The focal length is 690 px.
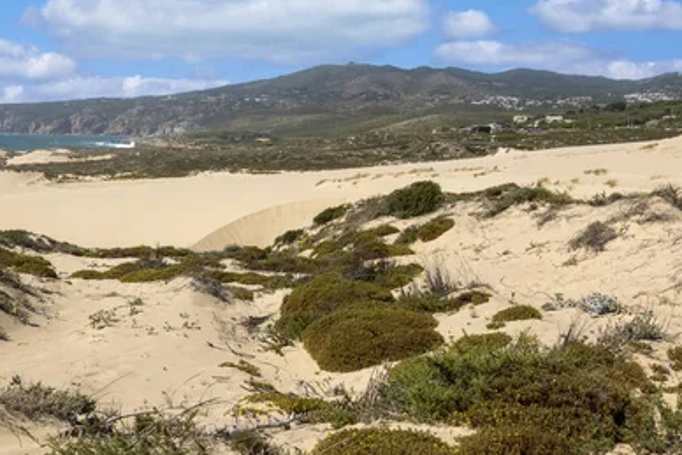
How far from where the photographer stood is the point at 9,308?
11.8 m

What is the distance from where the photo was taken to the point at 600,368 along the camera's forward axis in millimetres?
7227

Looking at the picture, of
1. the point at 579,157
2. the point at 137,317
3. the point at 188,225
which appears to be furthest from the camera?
the point at 579,157

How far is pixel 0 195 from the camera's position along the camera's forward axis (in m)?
41.5

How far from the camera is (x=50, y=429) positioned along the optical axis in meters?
5.24

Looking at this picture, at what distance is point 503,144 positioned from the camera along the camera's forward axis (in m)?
66.1

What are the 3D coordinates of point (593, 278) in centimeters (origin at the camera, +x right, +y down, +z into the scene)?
(478, 97, 1338)

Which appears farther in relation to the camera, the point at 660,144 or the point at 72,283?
the point at 660,144

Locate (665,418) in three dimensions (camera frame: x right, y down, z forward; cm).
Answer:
(272, 161, 594)

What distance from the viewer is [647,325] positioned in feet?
29.3

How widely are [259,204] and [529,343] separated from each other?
2548 centimetres

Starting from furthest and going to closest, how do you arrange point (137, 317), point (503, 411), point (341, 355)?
point (137, 317), point (341, 355), point (503, 411)

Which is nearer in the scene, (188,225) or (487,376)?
(487,376)

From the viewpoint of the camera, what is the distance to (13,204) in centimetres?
3619

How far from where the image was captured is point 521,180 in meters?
30.5

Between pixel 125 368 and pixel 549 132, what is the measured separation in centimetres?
7495

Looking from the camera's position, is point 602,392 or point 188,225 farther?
point 188,225

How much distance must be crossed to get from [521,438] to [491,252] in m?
11.9

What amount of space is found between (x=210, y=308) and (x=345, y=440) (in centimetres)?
783

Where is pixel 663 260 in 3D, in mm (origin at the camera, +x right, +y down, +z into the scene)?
(5834, 610, 12835)

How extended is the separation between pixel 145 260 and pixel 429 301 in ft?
34.1

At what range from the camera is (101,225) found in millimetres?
30396

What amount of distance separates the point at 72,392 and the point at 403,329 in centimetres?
461
